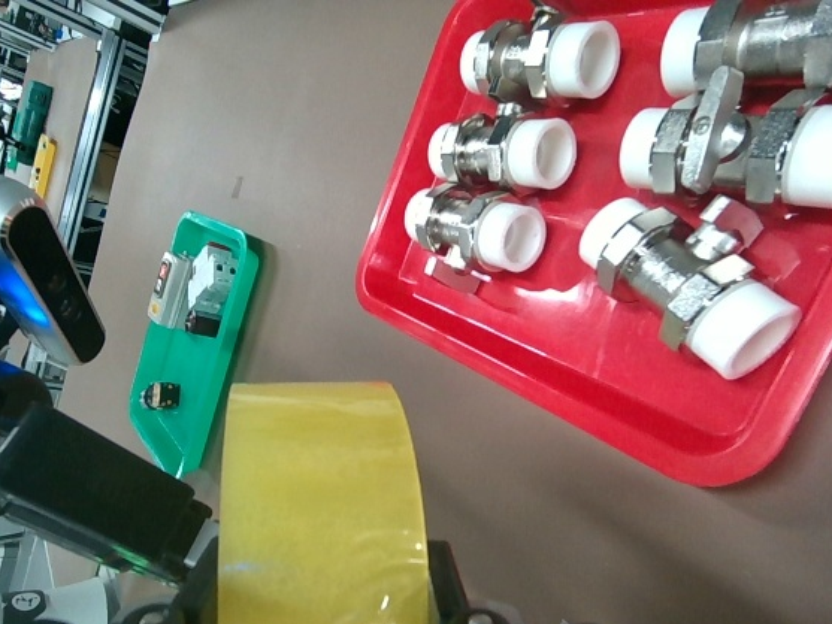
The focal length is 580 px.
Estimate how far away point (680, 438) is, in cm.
28.2
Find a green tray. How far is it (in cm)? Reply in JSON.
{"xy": [178, 357], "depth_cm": 84.1}
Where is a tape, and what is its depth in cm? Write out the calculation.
Position in the image: (324, 560)
Edges: (221, 550), (424, 550)
Apparent size = 424 - 221 = 203 px
Real size ≈ 5.2 cm
Depth = focal length × real size / apparent size = 580 × 5.2 / 203 = 14.9 cm
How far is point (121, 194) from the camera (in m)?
1.25
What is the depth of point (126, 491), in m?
0.24
